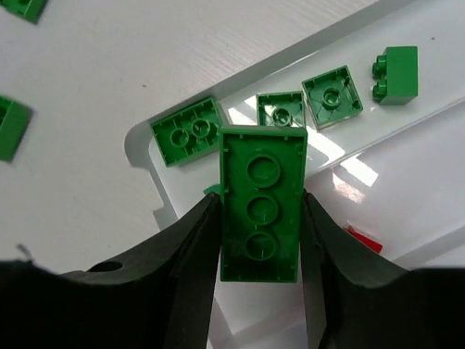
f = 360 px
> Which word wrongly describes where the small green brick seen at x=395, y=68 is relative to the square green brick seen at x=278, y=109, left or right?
left
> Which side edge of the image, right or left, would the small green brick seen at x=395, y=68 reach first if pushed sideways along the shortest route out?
right
